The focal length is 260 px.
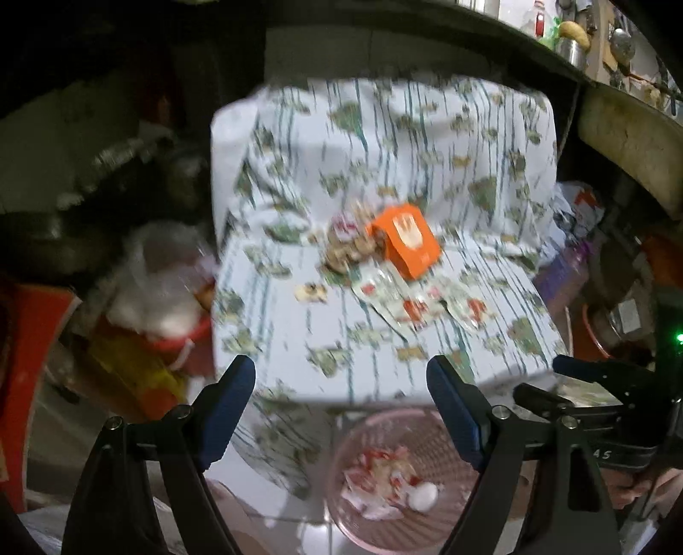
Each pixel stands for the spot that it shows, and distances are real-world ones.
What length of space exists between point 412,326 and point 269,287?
0.205m

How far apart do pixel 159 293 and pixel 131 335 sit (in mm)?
131

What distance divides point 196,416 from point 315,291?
11.91 inches

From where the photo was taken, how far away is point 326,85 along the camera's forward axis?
39.3 centimetres

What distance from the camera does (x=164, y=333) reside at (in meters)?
0.378

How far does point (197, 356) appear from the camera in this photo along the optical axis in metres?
0.430

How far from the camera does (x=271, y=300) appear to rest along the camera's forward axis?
13.81 inches

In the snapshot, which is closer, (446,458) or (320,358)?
(320,358)

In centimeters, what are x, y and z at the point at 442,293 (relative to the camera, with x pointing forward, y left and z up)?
(38.8, -15.9, -0.9)

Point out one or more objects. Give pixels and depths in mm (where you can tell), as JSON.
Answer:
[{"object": "cluttered shelf", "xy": [576, 38]}, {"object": "white bag", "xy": [170, 299], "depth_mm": 373}, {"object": "basket", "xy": [341, 512], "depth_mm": 274}, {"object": "orange box", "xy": [406, 240], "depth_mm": 369}]

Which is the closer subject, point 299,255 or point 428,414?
point 428,414

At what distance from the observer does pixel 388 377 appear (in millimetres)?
286

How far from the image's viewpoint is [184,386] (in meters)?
0.479

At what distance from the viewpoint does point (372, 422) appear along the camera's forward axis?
35.3 centimetres

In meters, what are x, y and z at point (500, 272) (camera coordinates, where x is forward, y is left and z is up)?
(0.438, -0.307, 0.029)

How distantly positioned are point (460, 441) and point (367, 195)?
0.437 metres

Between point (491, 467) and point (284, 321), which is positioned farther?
point (284, 321)

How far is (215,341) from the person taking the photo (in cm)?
29.2
